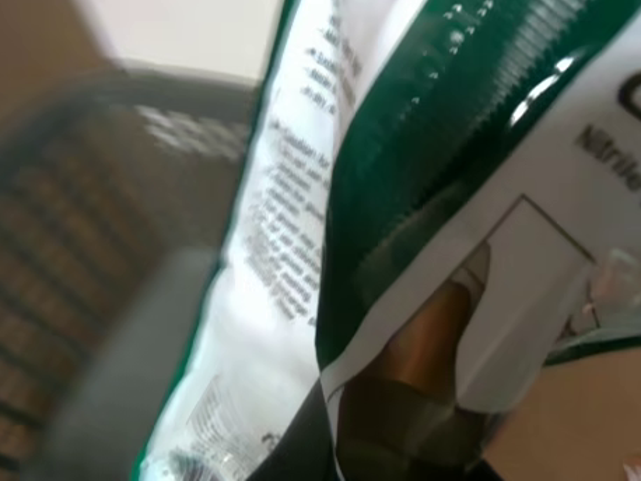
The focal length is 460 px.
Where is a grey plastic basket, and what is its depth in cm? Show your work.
Position in the image: (90, 193)
Edge pixels: (91, 79), (91, 445)
Apparent span = 445 − 79 = 366 px
Actual span ≈ 37.3 cm
Depth = focal length × actual span ÷ apparent span = 460 × 37.3 ÷ 366 = 46.9 cm
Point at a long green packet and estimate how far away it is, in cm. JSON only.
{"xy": [528, 202], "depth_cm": 7.9}
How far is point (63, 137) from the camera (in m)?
0.430
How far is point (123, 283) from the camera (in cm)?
53.5
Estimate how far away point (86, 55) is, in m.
0.584
